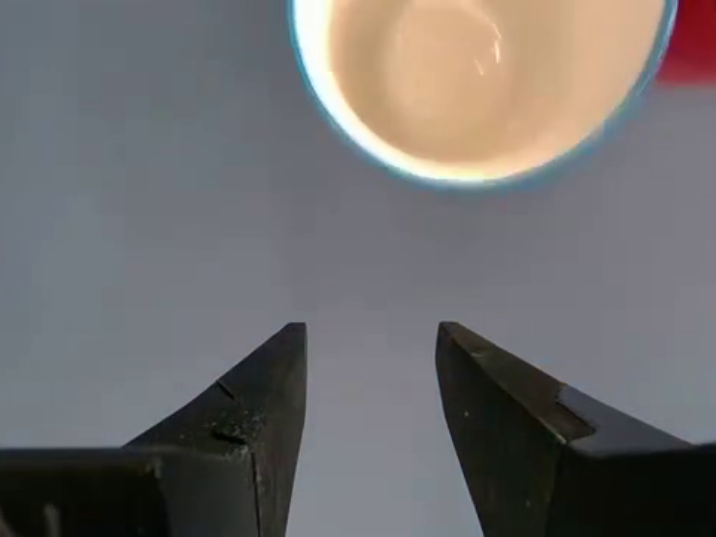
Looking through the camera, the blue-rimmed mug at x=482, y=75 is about 20.3 cm away.
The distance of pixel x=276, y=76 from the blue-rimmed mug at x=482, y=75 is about 8.9 cm.
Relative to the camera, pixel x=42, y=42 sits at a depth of 22.1 cm.
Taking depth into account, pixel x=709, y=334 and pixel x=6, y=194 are 34.5 cm apart.
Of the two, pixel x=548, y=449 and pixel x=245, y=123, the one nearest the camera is pixel x=548, y=449.
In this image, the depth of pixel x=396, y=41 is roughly 20.4 cm.
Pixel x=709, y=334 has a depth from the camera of 22.4 cm.
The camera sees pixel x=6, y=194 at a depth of 23.9 cm.
